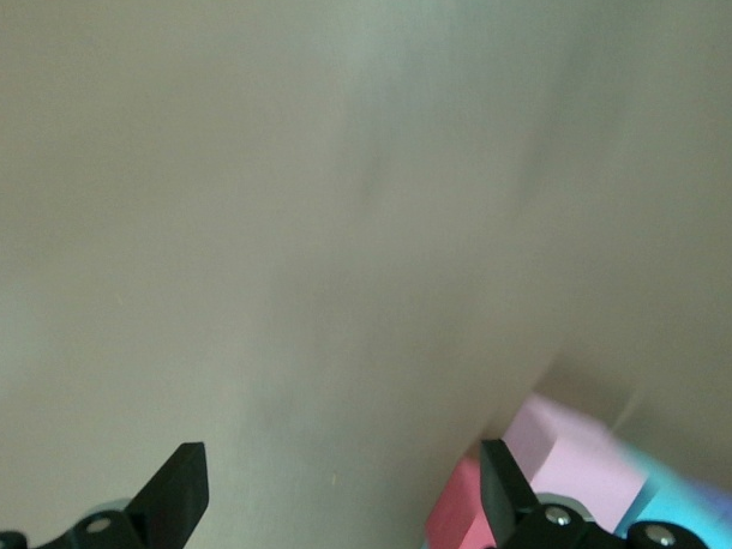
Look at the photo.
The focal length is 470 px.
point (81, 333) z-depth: 322 mm
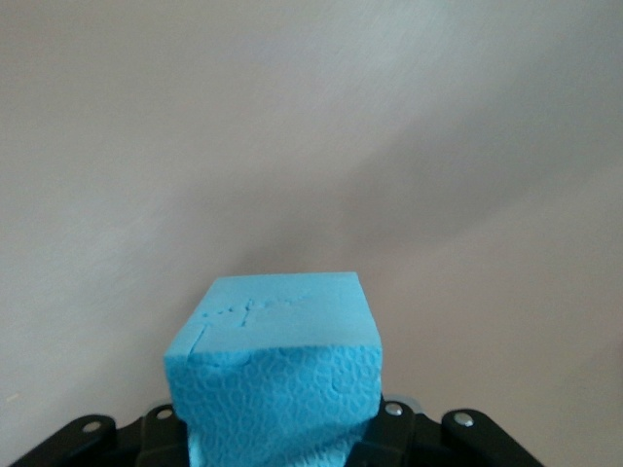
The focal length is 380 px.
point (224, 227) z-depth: 272 mm
